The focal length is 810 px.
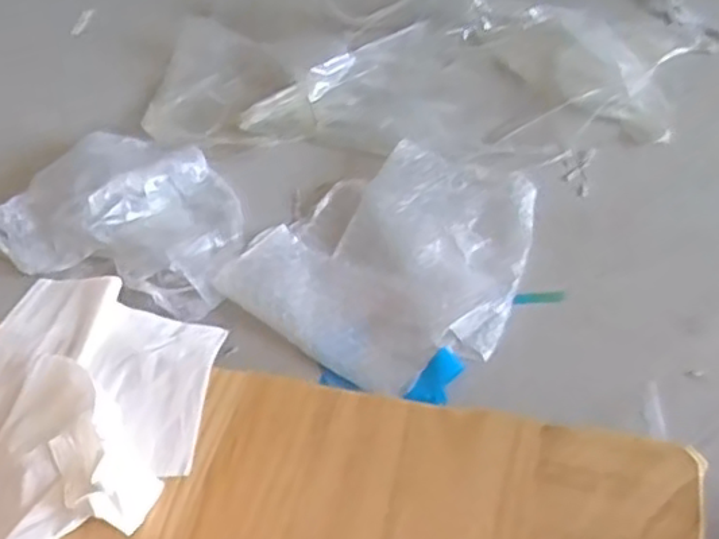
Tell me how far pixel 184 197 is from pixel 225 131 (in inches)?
6.59

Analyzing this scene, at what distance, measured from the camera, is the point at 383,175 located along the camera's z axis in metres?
1.317

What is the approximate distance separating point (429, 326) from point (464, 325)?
0.165 feet

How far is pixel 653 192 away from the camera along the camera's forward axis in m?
1.177

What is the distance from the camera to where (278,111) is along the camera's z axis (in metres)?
1.423

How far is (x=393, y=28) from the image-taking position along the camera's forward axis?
1528 millimetres

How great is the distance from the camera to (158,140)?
1454 millimetres

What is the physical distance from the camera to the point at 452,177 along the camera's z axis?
4.211 feet

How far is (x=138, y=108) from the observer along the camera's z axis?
1.508 m

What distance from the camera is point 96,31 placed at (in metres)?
1.705

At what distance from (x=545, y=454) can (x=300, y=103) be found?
3.393 feet

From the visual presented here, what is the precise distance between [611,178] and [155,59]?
0.898 m

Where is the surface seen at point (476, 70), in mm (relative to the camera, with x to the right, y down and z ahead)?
(206, -349, 1406)

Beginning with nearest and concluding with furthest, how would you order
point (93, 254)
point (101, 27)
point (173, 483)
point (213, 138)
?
point (173, 483)
point (93, 254)
point (213, 138)
point (101, 27)

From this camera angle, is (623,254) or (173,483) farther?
(623,254)

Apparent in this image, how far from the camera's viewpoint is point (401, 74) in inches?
59.22

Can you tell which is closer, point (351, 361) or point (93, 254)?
point (351, 361)

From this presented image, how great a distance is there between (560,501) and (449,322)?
2.137ft

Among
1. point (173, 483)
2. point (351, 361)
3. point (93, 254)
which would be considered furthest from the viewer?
point (93, 254)

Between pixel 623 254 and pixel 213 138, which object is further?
pixel 213 138

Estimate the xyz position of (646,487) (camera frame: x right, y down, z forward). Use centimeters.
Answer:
(17.2, 13.1, 47.7)

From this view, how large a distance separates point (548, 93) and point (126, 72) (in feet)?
2.678

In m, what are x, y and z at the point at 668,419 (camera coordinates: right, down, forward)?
(0.411, 0.200, 1.058)
